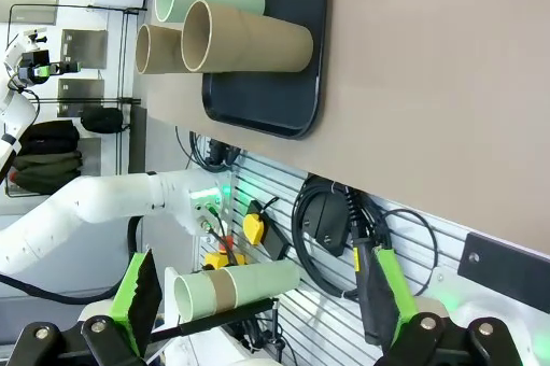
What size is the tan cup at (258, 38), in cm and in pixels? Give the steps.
Physical size: about 16.9 cm
Endpoints: (183, 35), (312, 41)
Size in the image = sqrt((312 - 183)^2 + (41 - 35)^2) = 129 px
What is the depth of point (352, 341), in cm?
65.0
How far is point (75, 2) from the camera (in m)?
3.762
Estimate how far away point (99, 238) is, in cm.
399.6
